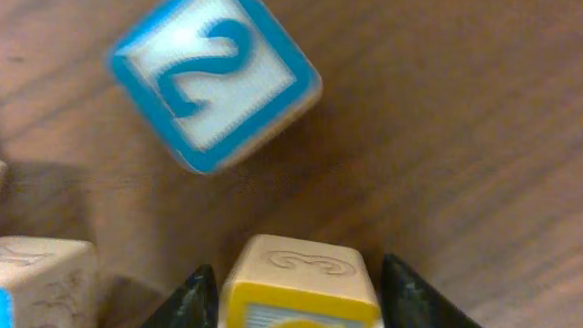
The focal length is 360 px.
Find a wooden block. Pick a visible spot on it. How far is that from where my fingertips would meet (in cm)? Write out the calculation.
Where the fingertips would meet: at (287, 292), depth ~ 9.5 cm
Wooden block: at (214, 70), depth ~ 6.7 cm
Ahead = object depth - fingertip depth = 6.7 - 9.5 = -2.8 cm
Right of the fingertips ~ -1.3 cm
Down from the fingertips ~ -5.1 cm
Total distance = sqrt(ahead**2 + right**2 + down**2) = sqrt((-2.8)**2 + (-1.3)**2 + (-5.1)**2) = 6.0 cm
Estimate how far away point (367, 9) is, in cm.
9.4
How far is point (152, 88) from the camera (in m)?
0.068
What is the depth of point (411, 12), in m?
0.093
